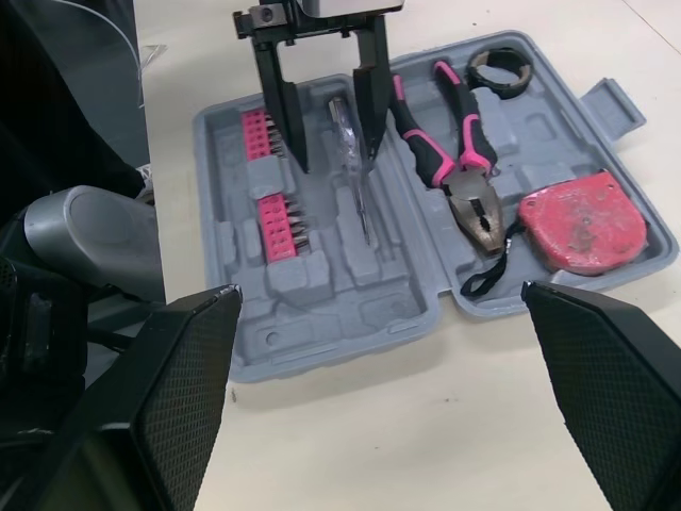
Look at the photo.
Depth reading at the point at x=163, y=214?
28.3 cm
Quick one: depth of the point at x=400, y=412?
20.8 cm
What's the distance between the point at x=163, y=214 and the point at x=400, y=412?
19.9 cm
Give me the range from the camera to the point at x=64, y=264.
35.8 cm
please estimate depth for the point at x=543, y=273
22.7 cm
